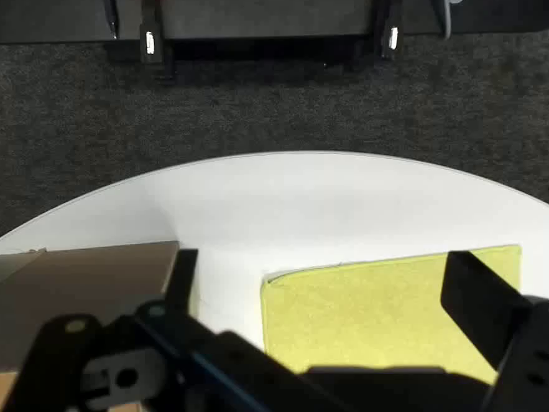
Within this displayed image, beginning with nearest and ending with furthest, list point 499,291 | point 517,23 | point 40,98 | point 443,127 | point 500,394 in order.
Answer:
point 500,394
point 499,291
point 517,23
point 40,98
point 443,127

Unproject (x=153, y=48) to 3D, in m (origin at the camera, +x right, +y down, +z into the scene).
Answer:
(-0.115, -0.150, 0.424)

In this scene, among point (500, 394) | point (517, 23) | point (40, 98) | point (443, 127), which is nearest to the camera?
point (500, 394)

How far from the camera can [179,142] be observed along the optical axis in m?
1.27

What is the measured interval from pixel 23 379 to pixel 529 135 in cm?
154.5

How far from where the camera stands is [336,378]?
9.8 centimetres

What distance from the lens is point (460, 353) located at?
592 millimetres

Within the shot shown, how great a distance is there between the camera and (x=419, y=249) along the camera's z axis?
558 mm

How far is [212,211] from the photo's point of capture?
0.53 m

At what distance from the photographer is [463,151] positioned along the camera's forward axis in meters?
1.38

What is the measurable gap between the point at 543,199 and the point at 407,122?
19.18 inches

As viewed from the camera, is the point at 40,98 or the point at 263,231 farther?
the point at 40,98

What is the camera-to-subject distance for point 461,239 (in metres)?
0.56

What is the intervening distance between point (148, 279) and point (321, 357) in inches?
10.46

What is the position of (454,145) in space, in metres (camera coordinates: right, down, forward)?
(0.520, -0.177, 1.374)

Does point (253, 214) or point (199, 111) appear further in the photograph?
point (199, 111)

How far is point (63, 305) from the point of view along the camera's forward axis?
351 mm

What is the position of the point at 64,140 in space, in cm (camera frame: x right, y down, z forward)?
(-58.1, -18.2, 122.1)

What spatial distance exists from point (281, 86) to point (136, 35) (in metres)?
0.85

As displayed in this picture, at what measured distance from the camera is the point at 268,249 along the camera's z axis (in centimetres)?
54.5

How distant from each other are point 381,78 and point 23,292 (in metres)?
1.14

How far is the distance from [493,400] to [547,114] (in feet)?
5.03
